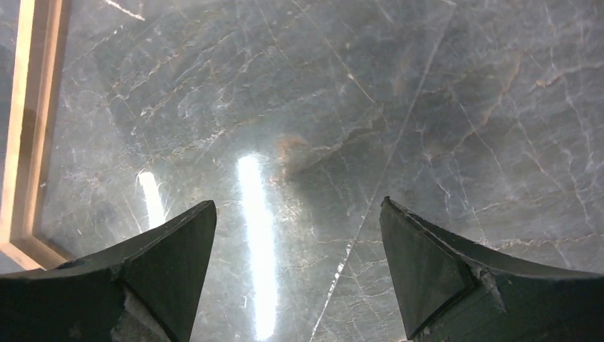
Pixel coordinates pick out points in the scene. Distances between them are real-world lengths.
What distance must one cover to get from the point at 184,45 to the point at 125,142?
0.293 ft

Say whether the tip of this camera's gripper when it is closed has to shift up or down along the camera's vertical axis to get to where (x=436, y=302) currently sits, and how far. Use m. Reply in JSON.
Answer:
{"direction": "down", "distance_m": 0.021}

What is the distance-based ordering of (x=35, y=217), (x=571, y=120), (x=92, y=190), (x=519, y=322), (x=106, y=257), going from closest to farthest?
(x=519, y=322), (x=106, y=257), (x=571, y=120), (x=92, y=190), (x=35, y=217)

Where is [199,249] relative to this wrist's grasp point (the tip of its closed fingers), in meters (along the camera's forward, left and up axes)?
(-0.027, 0.039, -0.014)

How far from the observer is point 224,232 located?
0.702 feet

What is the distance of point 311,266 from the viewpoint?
19.5 centimetres

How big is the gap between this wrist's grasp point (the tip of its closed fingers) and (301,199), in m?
0.04

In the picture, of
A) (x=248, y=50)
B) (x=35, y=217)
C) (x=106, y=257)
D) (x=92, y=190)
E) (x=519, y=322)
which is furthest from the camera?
(x=35, y=217)

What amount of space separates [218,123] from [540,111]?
17.6cm

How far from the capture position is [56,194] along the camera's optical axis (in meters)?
0.27

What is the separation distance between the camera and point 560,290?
4.6 centimetres

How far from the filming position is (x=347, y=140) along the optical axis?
0.575 feet

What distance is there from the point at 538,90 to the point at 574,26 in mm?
28

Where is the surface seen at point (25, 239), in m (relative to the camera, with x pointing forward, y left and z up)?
(0.277, 0.249, -0.062)

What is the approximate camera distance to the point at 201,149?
0.21 meters

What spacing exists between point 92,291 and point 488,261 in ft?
0.29

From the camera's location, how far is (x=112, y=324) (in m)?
0.07

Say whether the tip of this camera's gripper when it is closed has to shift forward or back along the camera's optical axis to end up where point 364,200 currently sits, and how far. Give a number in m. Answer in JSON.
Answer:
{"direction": "forward", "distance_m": 0.028}

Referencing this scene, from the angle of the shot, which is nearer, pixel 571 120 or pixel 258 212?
pixel 571 120

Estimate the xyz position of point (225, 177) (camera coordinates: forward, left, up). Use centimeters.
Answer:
(20.6, 5.0, -0.3)

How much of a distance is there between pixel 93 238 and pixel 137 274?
9.08 inches

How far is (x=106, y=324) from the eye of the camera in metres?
0.07

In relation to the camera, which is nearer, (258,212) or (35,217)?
(258,212)

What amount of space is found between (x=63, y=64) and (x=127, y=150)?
0.09m

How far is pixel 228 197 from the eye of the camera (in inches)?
8.20

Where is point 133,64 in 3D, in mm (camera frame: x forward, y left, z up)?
(218, 119, 77)

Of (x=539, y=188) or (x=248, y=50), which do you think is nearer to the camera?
(x=539, y=188)
